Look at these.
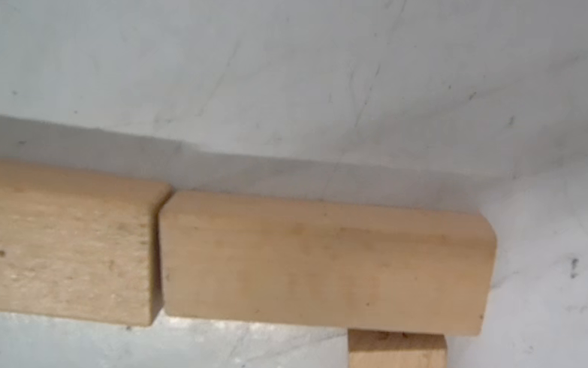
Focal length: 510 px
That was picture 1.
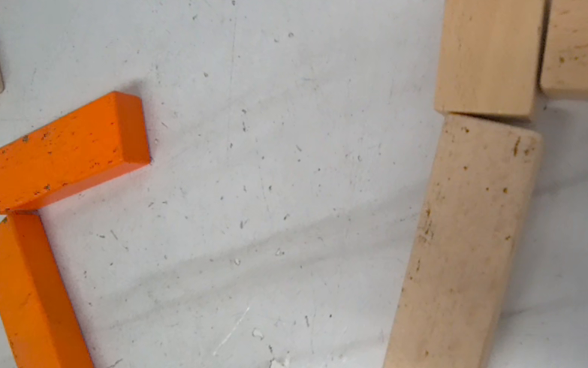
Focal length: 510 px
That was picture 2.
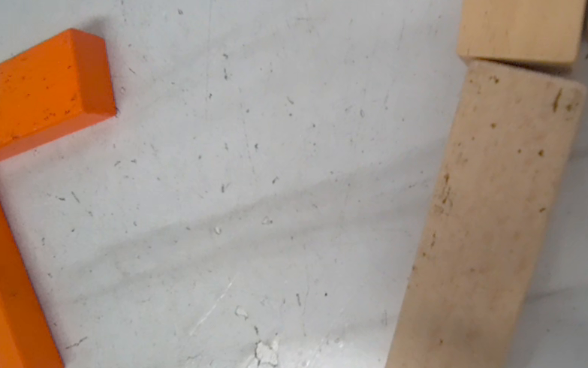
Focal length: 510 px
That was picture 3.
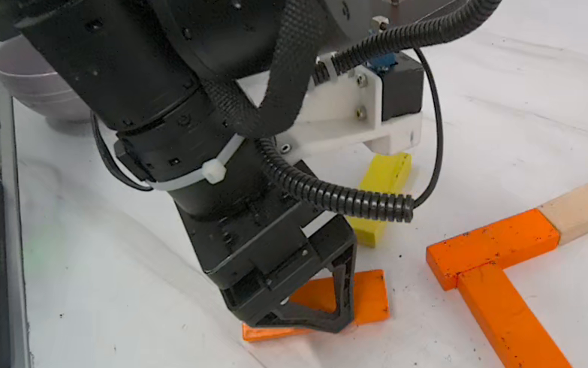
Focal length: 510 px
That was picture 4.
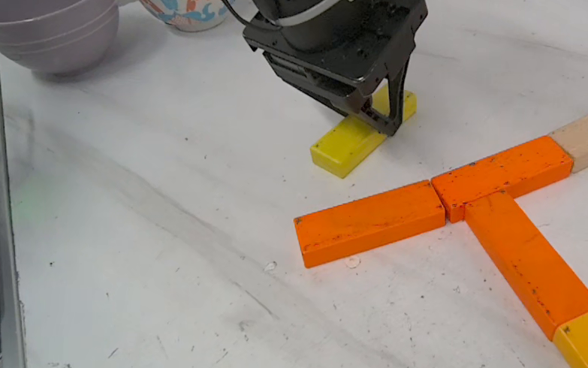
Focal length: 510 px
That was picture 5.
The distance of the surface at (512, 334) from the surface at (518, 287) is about 0.024 m.
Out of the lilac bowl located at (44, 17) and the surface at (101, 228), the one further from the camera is the lilac bowl located at (44, 17).
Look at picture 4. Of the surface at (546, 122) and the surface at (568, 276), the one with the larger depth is the surface at (546, 122).
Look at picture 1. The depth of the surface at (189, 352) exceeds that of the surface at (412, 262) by 0.030 m.
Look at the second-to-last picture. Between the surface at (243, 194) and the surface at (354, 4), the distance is 0.101 m.
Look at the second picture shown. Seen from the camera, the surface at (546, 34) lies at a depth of 0.137 m.
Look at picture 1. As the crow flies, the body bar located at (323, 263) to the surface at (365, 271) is 0.010 m.
